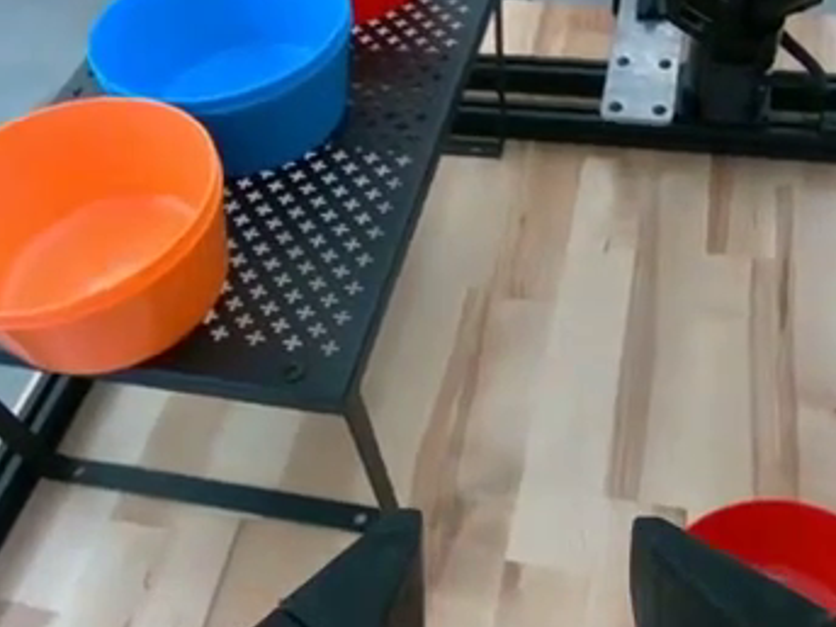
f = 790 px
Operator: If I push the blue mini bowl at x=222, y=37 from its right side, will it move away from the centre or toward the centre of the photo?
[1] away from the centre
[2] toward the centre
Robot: 1
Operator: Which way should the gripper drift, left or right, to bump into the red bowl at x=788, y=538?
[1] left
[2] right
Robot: 2
